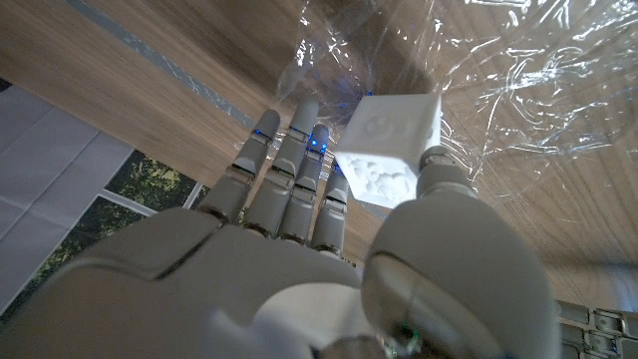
The depth of the point at (179, 67) is 19.9 centimetres.
The point at (126, 66) appears at a camera distance of 21.8 centimetres.
Between the point at (544, 181) and the point at (562, 119), the nearer to the camera turns out to be the point at (562, 119).
Comparing the point at (248, 33) and the point at (117, 106), the more distant object is the point at (117, 106).
The range from the camera to the point at (337, 62) is 15.4 centimetres.
